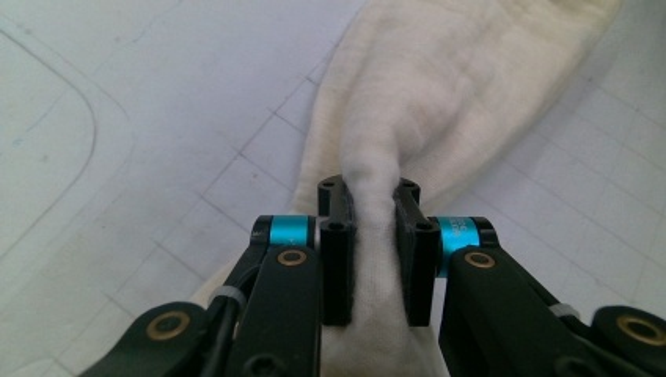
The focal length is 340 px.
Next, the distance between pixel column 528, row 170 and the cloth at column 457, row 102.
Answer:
approx 48mm
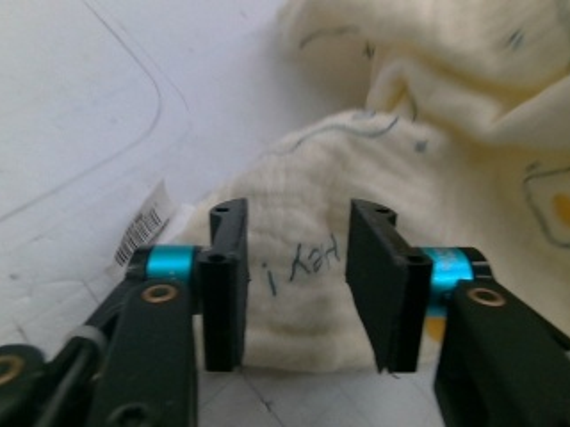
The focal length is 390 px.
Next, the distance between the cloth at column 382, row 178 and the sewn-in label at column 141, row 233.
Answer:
approx 74mm
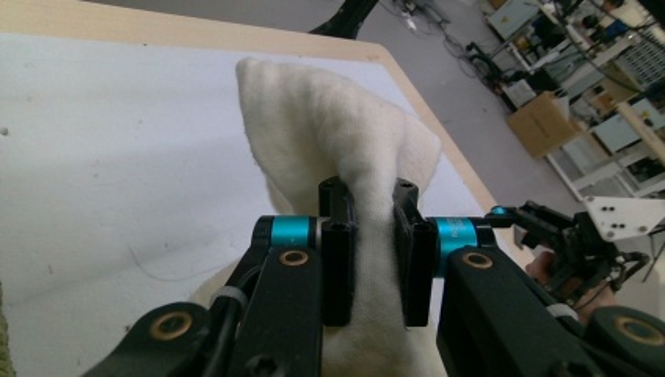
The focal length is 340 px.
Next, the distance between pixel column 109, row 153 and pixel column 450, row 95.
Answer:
approx 2654mm
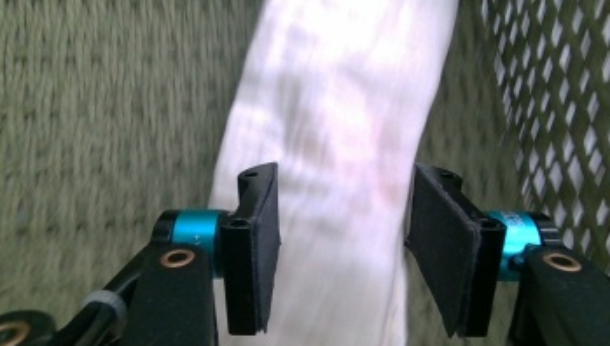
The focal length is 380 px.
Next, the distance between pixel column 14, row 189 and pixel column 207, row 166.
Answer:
approx 72mm
